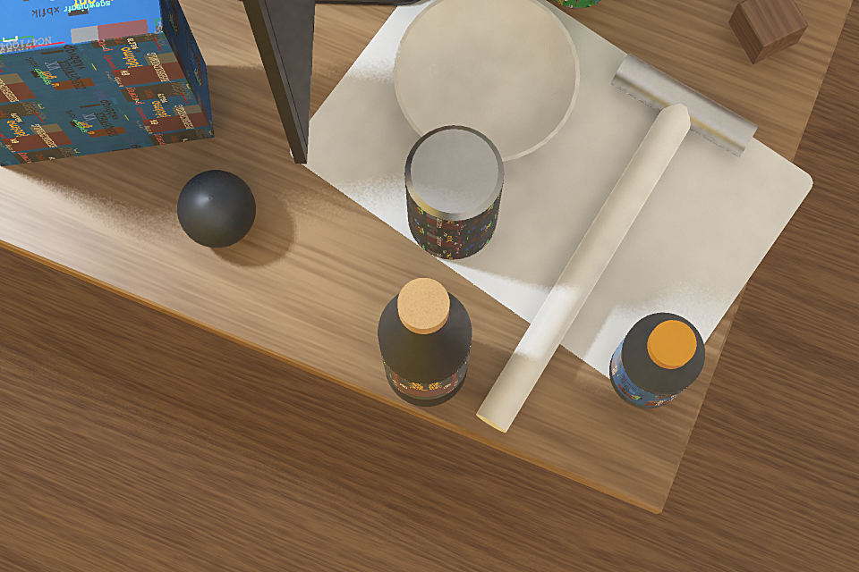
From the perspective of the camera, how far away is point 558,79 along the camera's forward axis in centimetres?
109.1

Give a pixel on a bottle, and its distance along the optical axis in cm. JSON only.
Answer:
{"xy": [657, 360], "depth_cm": 94.4}

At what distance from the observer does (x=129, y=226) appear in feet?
3.567

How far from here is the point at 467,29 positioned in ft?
3.634

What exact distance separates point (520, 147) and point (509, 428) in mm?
206

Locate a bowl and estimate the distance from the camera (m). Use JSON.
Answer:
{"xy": [489, 71], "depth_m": 1.106}

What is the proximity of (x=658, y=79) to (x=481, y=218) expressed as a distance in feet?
0.652

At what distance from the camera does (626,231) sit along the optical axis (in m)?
1.067

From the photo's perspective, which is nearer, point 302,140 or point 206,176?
point 302,140

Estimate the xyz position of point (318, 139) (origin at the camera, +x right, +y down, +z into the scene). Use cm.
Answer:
(-8.3, -11.0, 109.9)

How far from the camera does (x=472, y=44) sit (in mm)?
1110

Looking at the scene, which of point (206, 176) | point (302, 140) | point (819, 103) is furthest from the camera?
point (819, 103)

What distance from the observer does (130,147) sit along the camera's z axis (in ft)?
3.590

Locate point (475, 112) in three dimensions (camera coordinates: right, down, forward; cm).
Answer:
(3.5, -13.1, 109.9)

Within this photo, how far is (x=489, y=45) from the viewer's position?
1110mm

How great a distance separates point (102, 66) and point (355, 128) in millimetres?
227

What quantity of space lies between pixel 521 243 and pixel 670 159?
12.7 cm

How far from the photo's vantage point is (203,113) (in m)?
1.050

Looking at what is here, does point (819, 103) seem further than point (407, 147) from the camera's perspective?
Yes
